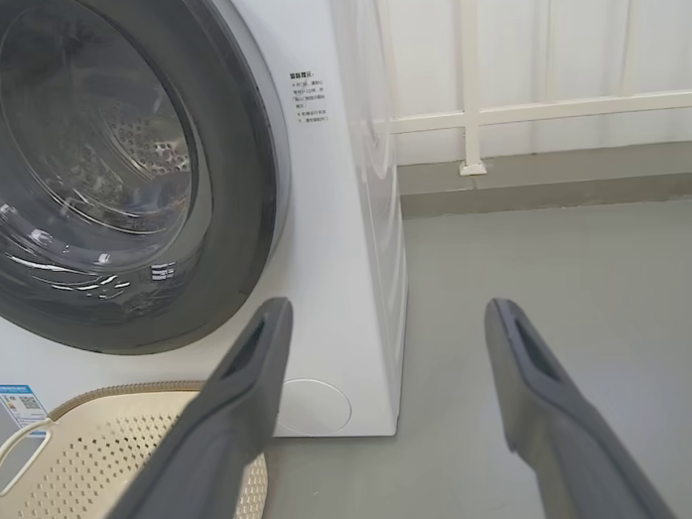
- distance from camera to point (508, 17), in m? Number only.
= 1.003
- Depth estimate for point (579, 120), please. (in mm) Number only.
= 1114
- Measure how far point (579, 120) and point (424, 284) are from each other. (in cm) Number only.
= 60.2
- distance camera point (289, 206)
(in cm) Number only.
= 47.5
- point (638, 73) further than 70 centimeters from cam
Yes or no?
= yes
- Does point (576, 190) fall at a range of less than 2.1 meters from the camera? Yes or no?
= yes
